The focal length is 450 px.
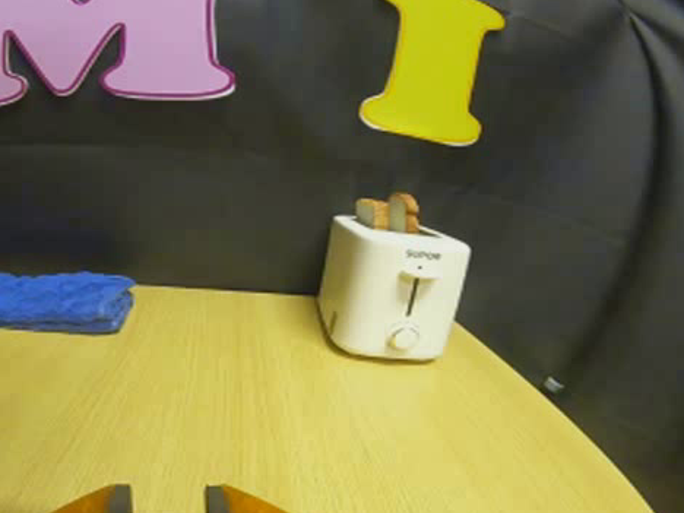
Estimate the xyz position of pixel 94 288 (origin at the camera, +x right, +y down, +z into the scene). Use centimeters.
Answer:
(-29.8, 3.8, 47.6)

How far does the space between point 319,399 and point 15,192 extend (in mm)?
479

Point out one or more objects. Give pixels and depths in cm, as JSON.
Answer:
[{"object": "white toaster", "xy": [393, 284], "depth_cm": 44.2}, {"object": "wooden table", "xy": [250, 414], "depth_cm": 31.8}, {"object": "folded blue towel", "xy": [5, 300], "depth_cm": 40.4}]

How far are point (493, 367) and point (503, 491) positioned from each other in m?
0.264

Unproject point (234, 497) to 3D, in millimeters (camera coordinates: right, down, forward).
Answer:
(-29, 85, 117)

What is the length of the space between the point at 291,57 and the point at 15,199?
418 mm

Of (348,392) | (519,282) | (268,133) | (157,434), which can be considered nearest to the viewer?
(157,434)

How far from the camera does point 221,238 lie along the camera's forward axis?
57.3cm

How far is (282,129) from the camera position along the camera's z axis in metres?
0.526

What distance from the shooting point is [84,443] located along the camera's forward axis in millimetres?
229

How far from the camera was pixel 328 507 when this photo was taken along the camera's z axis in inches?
9.05

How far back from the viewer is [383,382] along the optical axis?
1.393ft

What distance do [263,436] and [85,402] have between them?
0.467 feet

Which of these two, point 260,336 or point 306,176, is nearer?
point 260,336

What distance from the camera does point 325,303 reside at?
555 mm

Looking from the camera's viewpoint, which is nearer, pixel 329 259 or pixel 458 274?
pixel 458 274

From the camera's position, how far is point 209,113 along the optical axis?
49.3 cm

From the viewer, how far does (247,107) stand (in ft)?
1.647
